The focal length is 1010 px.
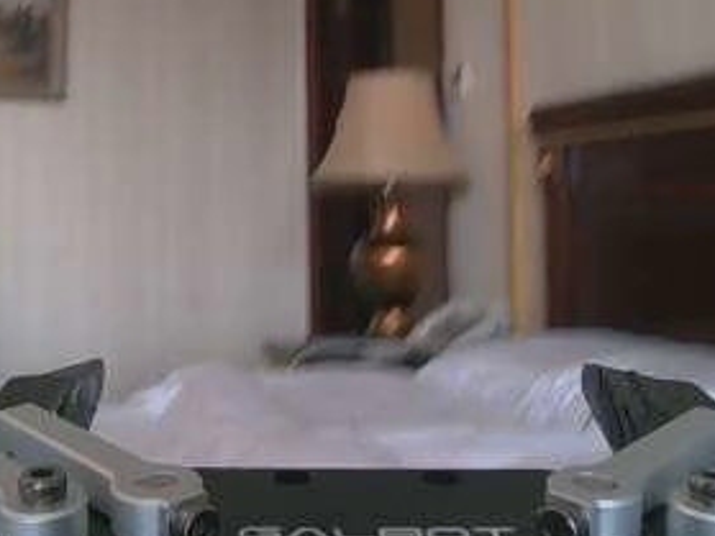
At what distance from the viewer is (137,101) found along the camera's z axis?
382.7 cm

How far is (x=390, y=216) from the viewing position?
2802 mm

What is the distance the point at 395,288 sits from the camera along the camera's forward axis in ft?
9.181

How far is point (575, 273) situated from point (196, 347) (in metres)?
1.991

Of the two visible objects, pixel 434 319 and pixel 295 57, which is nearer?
pixel 434 319

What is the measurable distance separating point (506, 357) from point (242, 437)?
0.775 meters

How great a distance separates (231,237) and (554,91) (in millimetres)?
1851

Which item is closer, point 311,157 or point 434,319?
point 434,319

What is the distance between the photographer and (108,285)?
12.522ft

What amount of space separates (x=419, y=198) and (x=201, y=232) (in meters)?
1.299

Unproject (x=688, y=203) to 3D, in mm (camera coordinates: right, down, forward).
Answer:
(637, -128, 1982)

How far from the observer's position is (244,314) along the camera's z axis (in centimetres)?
402.8

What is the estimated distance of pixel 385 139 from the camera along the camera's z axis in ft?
8.832

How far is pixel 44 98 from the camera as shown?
12.102 feet

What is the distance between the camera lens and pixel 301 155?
13.431 feet

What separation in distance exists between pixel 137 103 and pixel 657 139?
233.8 cm

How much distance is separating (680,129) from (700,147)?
0.065 metres

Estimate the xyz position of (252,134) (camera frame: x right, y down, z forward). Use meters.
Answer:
(-0.427, -0.541, 4.012)

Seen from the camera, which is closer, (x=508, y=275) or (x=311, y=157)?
(x=508, y=275)

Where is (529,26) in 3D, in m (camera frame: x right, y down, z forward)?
(0.438, -0.620, 2.554)

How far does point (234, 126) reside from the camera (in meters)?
3.982
